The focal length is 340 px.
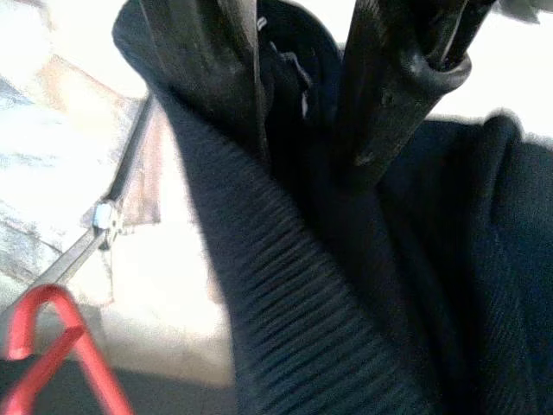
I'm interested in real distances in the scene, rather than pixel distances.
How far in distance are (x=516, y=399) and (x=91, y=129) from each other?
33.62 inches

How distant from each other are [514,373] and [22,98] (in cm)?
93.9

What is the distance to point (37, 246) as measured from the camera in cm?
82.9

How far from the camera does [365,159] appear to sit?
3.05 inches

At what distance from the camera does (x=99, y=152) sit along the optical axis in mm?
764

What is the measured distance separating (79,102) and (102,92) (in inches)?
2.15

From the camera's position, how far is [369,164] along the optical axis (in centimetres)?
7.9

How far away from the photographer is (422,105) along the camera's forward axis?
0.061 meters

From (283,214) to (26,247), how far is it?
993 mm

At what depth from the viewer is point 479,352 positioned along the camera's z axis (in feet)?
0.232

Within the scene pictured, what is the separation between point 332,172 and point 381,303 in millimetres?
35

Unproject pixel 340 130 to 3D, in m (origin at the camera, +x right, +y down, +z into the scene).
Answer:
(0.014, -0.019, 0.078)

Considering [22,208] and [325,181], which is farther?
[22,208]

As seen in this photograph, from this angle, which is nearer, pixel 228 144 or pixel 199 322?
pixel 228 144

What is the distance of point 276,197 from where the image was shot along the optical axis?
0.060m

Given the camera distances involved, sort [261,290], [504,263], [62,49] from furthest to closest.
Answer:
[62,49] → [504,263] → [261,290]

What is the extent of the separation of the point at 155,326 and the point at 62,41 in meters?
0.710

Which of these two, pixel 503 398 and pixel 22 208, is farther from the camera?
pixel 22 208

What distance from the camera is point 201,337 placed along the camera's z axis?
3.080ft

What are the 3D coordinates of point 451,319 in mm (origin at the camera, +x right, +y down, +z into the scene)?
(40, 24, 78)

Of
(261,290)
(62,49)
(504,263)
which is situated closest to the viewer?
(261,290)

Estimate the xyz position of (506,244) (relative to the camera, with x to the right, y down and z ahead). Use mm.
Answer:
(58, 8, 86)

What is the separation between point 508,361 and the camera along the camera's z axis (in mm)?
67
